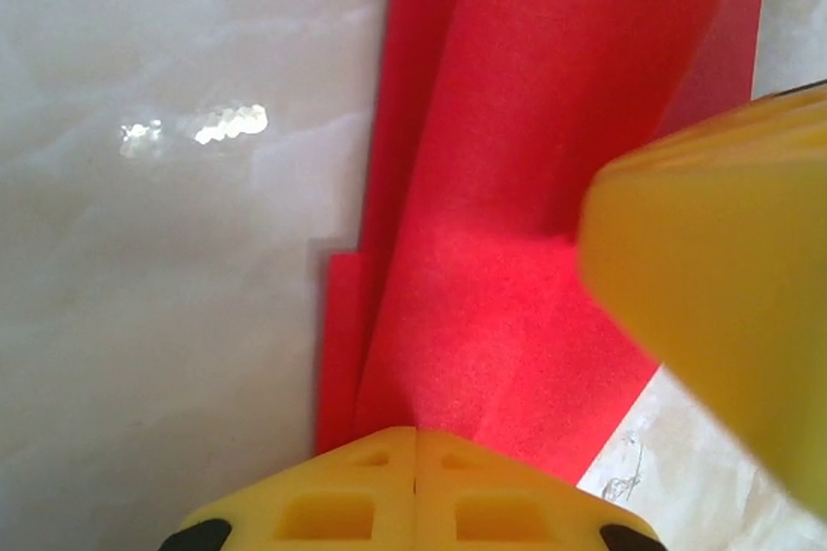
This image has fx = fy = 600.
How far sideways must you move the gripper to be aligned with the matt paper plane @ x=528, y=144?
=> The side offset from the fingertips to the matt paper plane @ x=528, y=144 works out to 18 mm to the right.
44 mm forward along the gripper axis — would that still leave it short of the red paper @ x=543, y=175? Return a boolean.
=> false
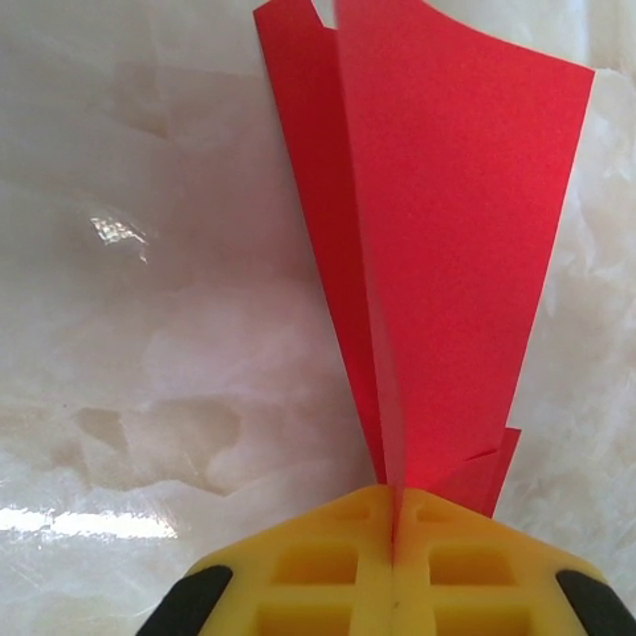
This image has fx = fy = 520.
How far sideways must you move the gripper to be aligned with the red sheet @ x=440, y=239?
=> The side offset from the fingertips to the red sheet @ x=440, y=239 works out to 13 mm to the right.
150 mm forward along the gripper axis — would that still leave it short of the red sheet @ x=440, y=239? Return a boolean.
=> false
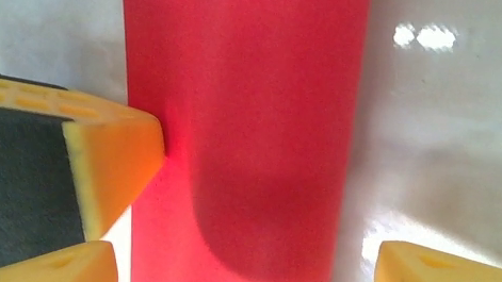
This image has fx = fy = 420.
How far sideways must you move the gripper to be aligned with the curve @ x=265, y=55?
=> The side offset from the fingertips to the curve @ x=265, y=55 works out to 4 mm to the right.
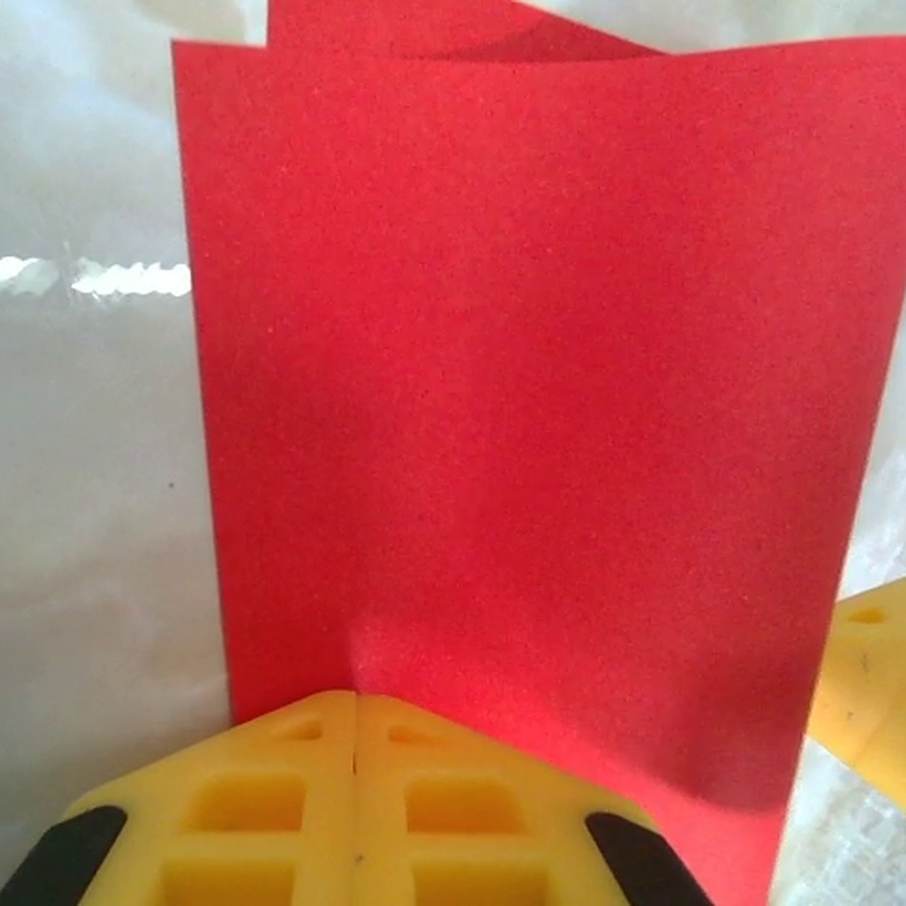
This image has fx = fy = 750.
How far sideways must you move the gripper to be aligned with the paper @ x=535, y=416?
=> The side offset from the fingertips to the paper @ x=535, y=416 works out to 22 mm to the right.
